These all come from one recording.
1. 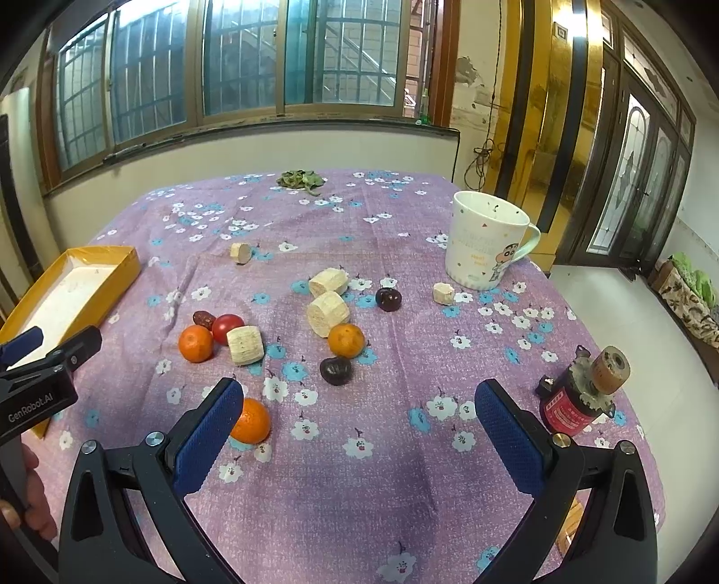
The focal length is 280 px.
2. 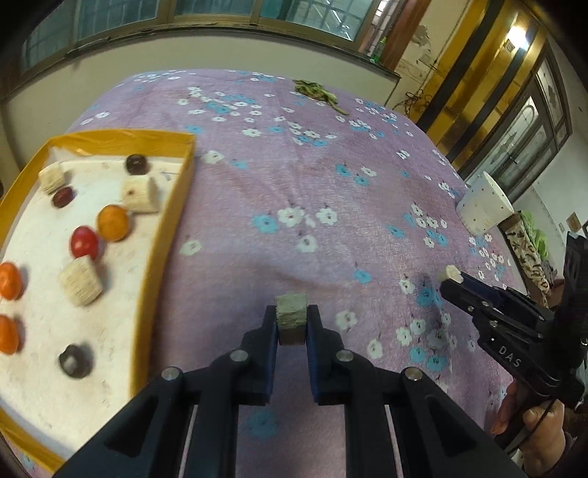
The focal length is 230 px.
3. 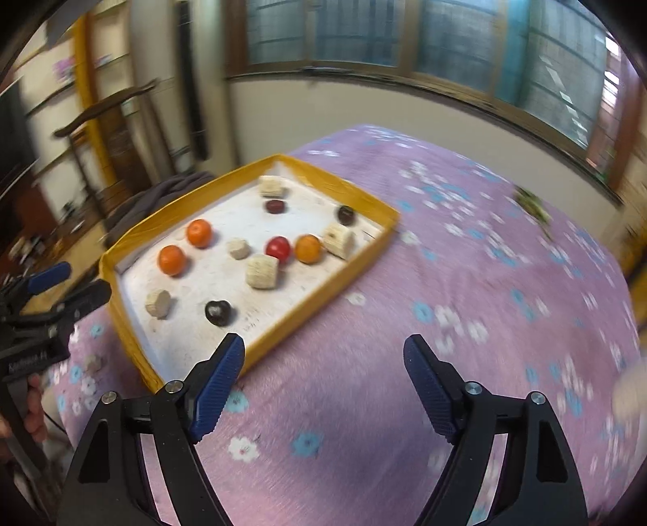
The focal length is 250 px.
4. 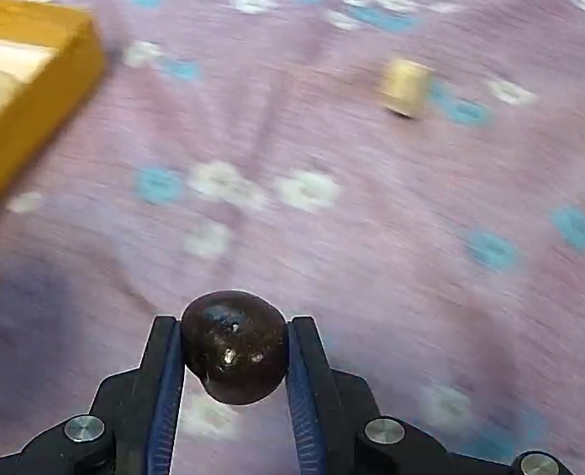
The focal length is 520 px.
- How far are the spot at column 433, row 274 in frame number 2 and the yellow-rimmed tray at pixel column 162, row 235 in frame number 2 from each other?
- 28.9 cm
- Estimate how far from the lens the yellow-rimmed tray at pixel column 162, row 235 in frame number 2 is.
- 14.0 cm
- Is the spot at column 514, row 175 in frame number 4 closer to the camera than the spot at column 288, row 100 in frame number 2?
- yes
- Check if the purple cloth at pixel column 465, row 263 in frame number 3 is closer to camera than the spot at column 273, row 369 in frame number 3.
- no
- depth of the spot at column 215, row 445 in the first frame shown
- 7.8 cm
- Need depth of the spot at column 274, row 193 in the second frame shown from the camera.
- 23.0 cm
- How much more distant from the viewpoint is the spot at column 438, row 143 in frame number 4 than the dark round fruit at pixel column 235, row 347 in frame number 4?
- 13.5 cm
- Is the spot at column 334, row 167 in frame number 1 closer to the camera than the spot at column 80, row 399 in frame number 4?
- no
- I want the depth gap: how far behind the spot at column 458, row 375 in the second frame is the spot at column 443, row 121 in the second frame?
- 79.6 cm
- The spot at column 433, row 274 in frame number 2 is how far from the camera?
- 24.1 cm
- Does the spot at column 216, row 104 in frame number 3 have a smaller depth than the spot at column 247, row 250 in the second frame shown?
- no
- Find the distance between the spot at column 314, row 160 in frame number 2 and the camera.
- 28.1 cm
